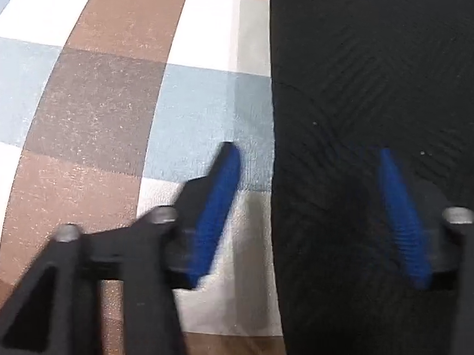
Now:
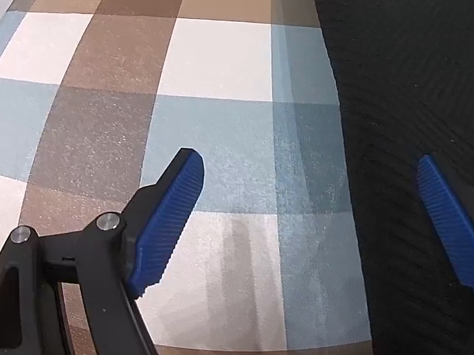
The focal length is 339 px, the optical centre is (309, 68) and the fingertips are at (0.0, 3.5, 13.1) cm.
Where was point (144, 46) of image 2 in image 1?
[154, 12]
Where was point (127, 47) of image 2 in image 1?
[136, 12]
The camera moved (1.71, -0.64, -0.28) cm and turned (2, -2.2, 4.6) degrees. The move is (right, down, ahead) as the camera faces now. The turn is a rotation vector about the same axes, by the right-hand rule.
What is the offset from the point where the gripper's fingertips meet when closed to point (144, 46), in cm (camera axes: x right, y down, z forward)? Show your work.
Match in image 1: (154, 12)
Lens distortion: too large to triangulate
Depth ≈ 21.4 cm
Right of the camera ≈ -11.4 cm
Down from the camera ≈ -1.5 cm
From the fingertips = (right, down, depth) − fingertips = (-11.4, -1.5, 21.4) − (0.0, 3.5, 13.1) = (-11.4, -5.0, 8.3) cm
Between the fingers? no
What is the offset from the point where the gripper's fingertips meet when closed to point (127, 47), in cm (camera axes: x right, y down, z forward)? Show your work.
Match in image 1: (136, 12)
Lens distortion: too large to triangulate
Depth ≈ 21.1 cm
Right of the camera ≈ -12.7 cm
Down from the camera ≈ -1.5 cm
From the fingertips = (right, down, depth) − fingertips = (-12.7, -1.5, 21.1) − (0.0, 3.5, 13.1) = (-12.7, -5.0, 8.0) cm
Between the fingers? no
